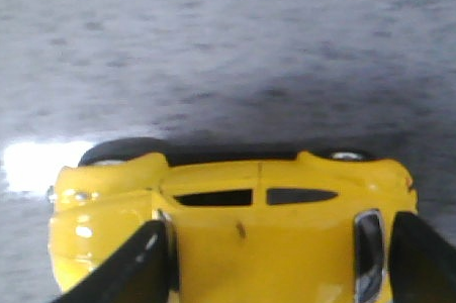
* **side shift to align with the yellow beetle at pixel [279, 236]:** 0.2 cm left
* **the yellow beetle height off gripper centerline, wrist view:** 0.7 cm up
